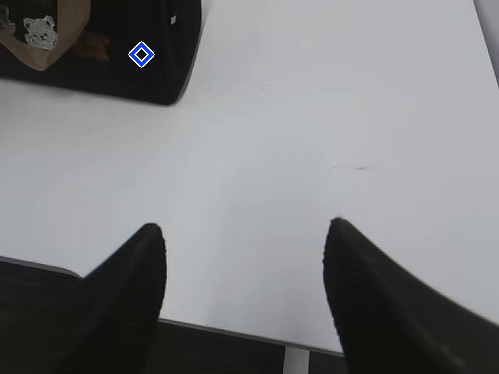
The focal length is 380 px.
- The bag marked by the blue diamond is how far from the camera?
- Roughly 39.7 centimetres.
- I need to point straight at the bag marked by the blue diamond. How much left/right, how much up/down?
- The move is 10.4 centimetres to the left and 2.0 centimetres up.
